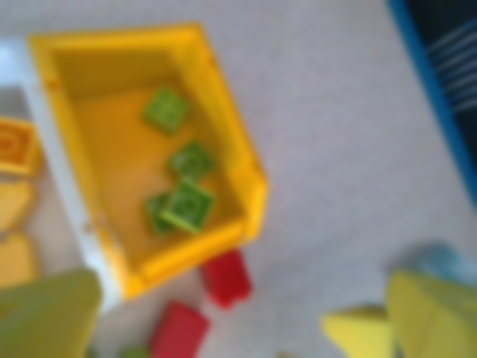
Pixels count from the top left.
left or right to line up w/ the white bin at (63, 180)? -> left
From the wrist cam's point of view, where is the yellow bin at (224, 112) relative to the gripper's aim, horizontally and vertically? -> left 15 millimetres, then up 17 millimetres
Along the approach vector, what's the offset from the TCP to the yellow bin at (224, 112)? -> 154 millimetres
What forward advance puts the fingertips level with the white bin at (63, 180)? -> 79 millimetres
